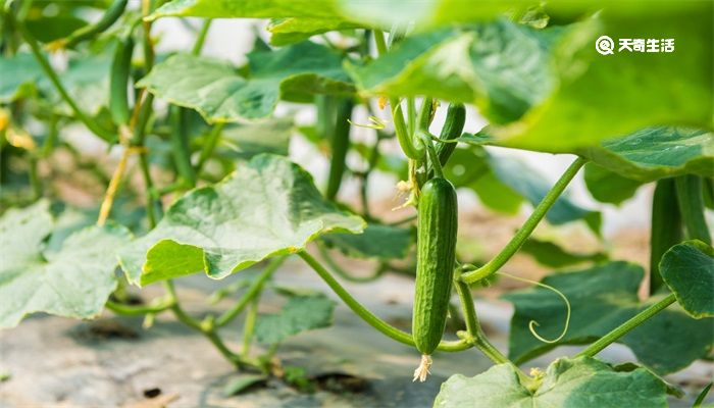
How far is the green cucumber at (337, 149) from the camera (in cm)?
168.4
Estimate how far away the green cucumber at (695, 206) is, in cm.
150.5
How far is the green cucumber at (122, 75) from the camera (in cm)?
160.4
